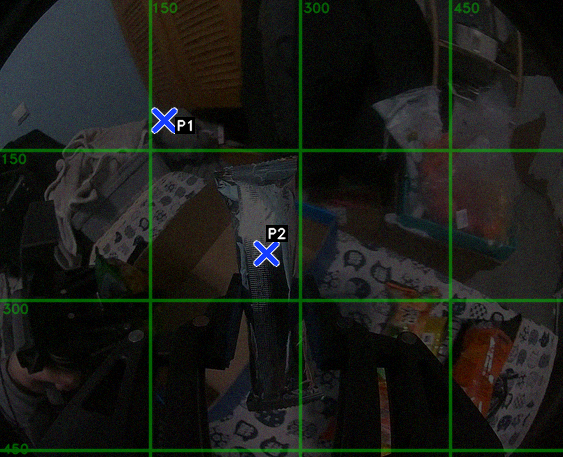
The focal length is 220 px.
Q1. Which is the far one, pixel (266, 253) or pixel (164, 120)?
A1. pixel (164, 120)

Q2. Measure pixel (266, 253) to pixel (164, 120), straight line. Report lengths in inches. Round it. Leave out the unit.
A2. 35

